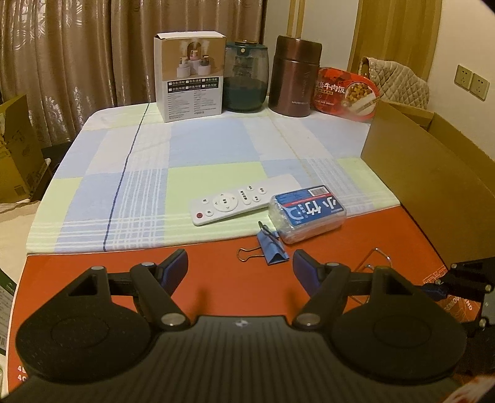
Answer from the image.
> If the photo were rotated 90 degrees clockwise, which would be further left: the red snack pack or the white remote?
The white remote.
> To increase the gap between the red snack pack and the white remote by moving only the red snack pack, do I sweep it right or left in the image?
Right.
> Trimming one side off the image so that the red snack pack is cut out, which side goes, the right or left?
Right.
